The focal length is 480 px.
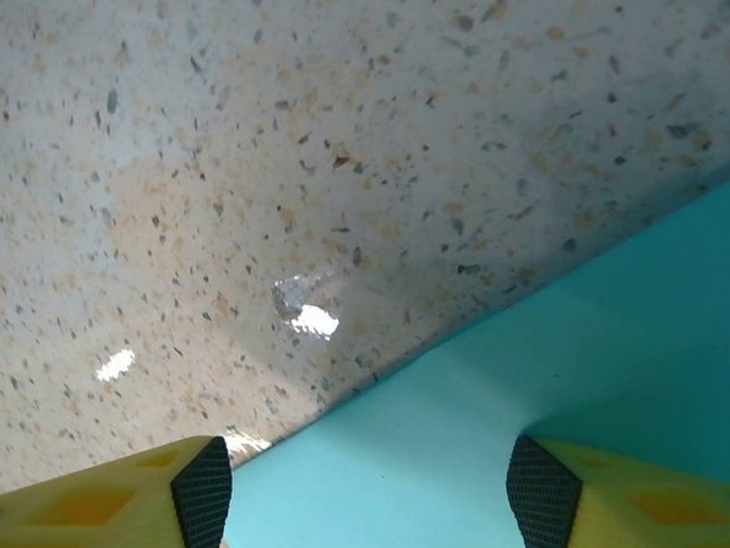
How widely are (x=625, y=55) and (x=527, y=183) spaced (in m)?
0.023

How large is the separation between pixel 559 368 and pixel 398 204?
4.1cm

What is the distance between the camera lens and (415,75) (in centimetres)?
8.4

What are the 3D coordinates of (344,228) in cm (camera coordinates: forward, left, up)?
(9.6, 0.4, 0.9)

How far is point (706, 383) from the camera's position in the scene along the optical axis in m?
0.075

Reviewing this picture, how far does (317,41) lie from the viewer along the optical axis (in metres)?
0.090

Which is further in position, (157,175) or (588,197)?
(157,175)

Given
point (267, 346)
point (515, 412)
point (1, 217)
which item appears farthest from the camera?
point (1, 217)

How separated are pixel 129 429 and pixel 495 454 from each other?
0.105m

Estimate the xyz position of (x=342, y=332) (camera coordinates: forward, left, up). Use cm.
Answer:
(10.2, 0.5, -1.2)

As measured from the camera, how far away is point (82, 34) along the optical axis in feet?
0.371

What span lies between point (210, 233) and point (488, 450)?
7.6cm

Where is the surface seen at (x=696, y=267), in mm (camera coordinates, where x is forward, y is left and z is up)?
(72, -50, 1)

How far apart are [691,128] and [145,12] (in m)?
0.108

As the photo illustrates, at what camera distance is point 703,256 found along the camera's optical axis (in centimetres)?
7.1

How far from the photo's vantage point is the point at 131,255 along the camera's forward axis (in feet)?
0.402

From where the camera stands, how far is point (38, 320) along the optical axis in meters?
0.145

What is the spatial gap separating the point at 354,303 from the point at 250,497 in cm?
6.4

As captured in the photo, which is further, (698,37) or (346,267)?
(346,267)

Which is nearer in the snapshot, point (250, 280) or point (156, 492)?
point (156, 492)

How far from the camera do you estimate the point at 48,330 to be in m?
0.144

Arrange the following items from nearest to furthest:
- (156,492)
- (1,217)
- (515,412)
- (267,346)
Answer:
(156,492)
(515,412)
(267,346)
(1,217)

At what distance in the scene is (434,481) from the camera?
0.329 feet
